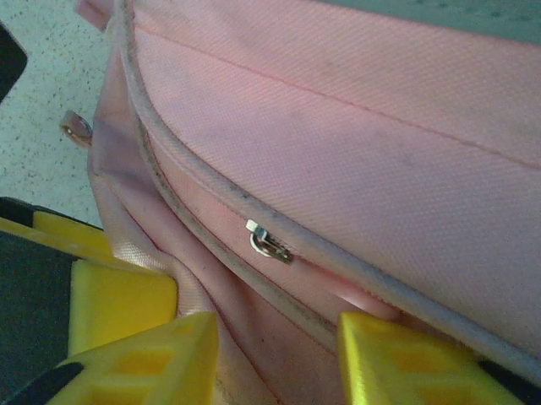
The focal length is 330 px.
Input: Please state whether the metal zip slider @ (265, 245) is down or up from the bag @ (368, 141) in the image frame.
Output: down
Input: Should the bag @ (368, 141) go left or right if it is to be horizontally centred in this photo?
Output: left
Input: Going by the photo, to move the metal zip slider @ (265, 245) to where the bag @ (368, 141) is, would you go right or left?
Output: right
